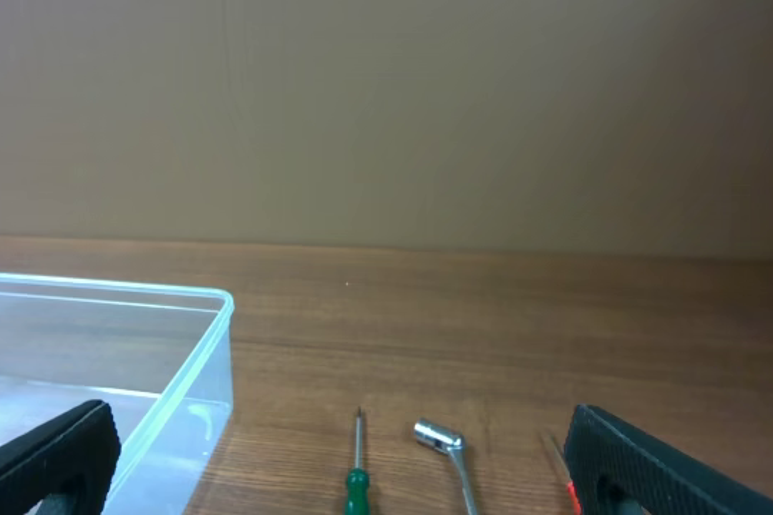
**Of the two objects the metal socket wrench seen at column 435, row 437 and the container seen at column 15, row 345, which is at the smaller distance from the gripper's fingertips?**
metal socket wrench

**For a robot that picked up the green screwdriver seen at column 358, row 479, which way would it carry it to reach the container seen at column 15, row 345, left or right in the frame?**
left

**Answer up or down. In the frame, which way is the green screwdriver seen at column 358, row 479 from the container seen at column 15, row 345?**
down

